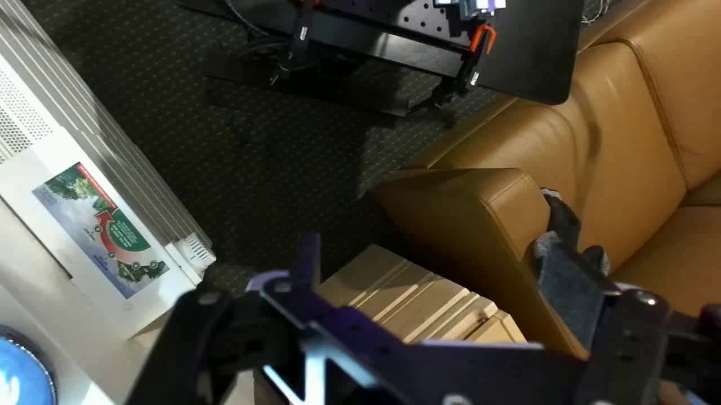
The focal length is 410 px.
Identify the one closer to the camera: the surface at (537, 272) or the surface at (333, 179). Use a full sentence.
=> The nearer to the camera, of the surface at (537, 272) and the surface at (333, 179), is the surface at (537, 272).
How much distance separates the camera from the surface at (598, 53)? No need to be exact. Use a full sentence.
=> The distance from the camera to the surface at (598, 53) is 114 cm.
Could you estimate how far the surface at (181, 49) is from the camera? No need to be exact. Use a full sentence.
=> The image puts the surface at (181, 49) at a depth of 121 cm.
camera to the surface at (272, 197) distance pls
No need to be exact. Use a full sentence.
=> Seen from the camera, the surface at (272, 197) lies at a depth of 131 cm.
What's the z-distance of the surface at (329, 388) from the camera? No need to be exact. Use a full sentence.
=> The camera sees the surface at (329, 388) at a depth of 10 cm.
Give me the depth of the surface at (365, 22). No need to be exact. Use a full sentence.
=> From where the picture was taken, the surface at (365, 22) is about 57 cm away.
